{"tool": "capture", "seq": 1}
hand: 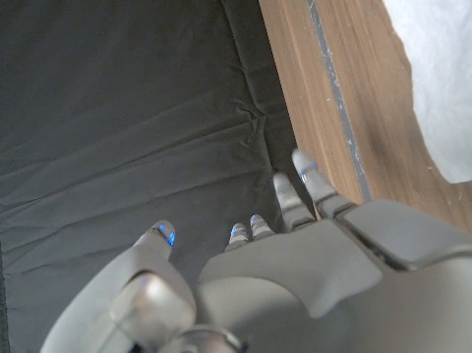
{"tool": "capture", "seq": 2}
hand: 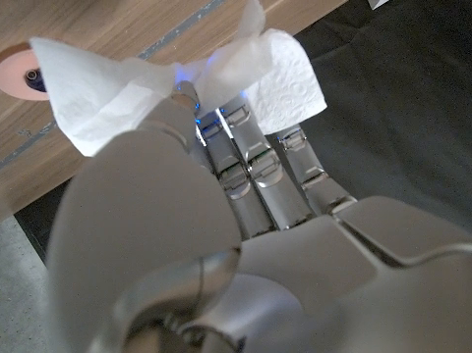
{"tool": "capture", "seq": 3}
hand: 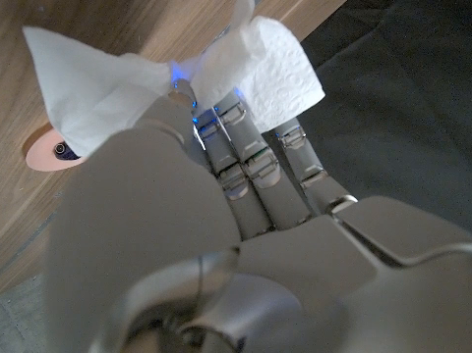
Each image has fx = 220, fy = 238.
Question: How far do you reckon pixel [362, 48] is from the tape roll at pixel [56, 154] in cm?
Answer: Approx. 55.5 centimetres.

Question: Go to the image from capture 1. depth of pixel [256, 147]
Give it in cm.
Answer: Approx. 50.9 centimetres.

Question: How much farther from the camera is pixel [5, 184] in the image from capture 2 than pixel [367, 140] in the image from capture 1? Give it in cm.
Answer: 29.4 centimetres.

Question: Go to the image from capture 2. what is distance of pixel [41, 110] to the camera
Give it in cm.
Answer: Approx. 32.9 centimetres.

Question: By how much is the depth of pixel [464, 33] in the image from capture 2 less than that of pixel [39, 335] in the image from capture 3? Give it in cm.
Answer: 25.9 centimetres.

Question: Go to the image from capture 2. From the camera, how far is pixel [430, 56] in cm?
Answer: Approx. 47.2 centimetres.

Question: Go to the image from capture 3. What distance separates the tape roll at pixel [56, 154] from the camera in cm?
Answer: Approx. 24.9 centimetres.

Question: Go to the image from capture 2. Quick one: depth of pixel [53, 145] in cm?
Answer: Approx. 44.8 centimetres.

